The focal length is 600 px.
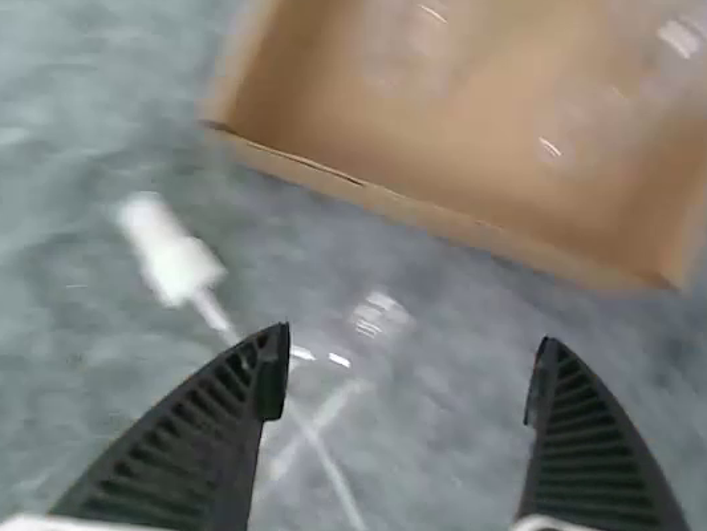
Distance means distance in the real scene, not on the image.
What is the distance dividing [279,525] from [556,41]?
21.4 cm

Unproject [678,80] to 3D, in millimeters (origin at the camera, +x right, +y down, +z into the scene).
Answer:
(122, -69, 223)

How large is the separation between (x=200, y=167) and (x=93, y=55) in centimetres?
6.9

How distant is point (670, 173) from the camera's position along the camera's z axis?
0.194m

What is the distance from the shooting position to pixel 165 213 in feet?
0.778

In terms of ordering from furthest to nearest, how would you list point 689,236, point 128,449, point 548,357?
point 689,236
point 548,357
point 128,449

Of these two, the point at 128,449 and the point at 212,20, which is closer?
the point at 128,449

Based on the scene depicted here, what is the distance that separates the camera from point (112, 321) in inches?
9.22

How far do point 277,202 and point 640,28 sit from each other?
0.524ft

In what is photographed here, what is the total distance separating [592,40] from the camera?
23.7 cm

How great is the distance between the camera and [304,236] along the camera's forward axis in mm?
234

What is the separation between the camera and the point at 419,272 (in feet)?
0.754

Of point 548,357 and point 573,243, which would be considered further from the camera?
point 573,243

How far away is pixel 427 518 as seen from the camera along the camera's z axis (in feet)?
0.720

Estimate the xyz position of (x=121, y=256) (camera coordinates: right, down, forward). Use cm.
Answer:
(-9.2, -0.3, 23.7)

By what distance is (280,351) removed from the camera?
120 millimetres

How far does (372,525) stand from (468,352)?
7.2cm

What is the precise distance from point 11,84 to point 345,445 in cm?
20.1

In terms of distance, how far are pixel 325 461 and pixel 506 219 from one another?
113mm

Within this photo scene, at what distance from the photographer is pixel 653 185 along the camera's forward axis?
0.671ft

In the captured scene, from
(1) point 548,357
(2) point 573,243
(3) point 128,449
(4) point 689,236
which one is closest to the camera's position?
(3) point 128,449

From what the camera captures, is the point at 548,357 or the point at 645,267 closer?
the point at 548,357

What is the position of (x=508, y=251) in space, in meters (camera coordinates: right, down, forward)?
(0.054, -0.005, 0.208)
